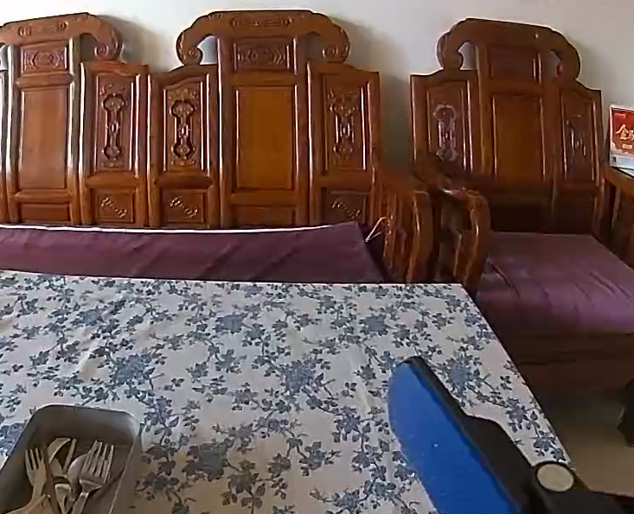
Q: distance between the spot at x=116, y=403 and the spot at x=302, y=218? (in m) The spot at x=116, y=403 and the spot at x=302, y=218 are 1.052 m apart.
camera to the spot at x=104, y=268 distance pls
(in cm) Along the camera's viewing axis, the spot at x=104, y=268 is 124.6 cm out.
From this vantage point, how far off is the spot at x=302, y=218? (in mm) In camera coordinates, the spot at x=302, y=218 has a depth of 1610 mm.
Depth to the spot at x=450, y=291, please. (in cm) The spot at x=450, y=291 has a depth from the camera of 99.3 cm.
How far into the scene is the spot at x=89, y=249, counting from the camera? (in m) The spot at x=89, y=249 sits 1.344 m from the camera.
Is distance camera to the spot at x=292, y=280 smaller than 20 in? No
